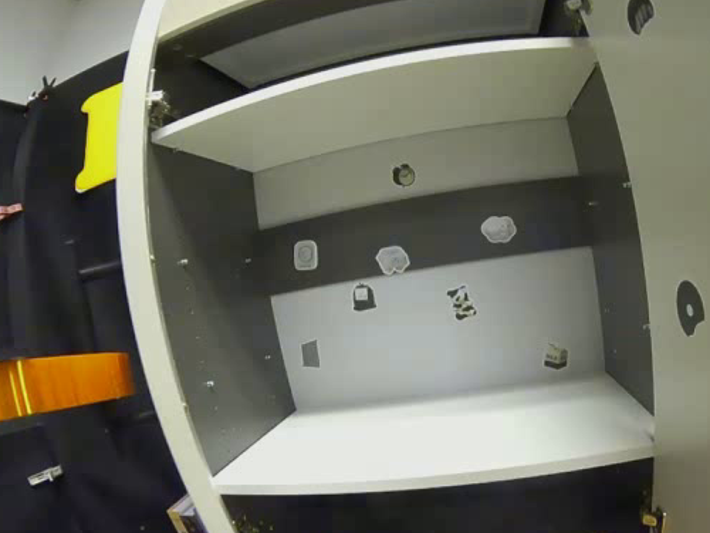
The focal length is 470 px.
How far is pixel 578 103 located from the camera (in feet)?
1.671

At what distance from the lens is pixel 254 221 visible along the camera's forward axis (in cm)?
69.7

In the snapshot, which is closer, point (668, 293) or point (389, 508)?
point (668, 293)

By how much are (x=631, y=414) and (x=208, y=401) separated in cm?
46.9

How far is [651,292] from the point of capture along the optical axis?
0.999ft

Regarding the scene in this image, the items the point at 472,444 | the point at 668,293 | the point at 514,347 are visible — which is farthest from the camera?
the point at 514,347

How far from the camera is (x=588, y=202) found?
1.784ft

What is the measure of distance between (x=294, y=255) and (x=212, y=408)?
289mm

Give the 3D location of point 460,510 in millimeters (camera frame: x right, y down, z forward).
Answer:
(140, 399, 554)

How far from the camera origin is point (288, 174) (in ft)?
2.267

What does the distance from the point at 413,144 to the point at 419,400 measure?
41.9 cm

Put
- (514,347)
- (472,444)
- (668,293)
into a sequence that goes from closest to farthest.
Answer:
(668,293) → (472,444) → (514,347)

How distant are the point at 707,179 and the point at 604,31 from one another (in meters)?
0.217

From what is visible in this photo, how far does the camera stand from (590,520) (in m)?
0.441

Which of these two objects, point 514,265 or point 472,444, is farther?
point 514,265

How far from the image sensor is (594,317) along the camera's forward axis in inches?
21.99

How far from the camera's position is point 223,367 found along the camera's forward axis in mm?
535

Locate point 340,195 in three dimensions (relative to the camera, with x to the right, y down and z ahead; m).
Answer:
(-0.025, -0.119, 0.667)

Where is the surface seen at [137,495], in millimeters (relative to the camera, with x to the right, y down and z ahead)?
(-546, 547, 843)

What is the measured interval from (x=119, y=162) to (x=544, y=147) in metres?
0.537

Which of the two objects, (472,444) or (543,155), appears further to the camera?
(543,155)

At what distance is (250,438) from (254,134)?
434 millimetres

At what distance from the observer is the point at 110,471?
841mm
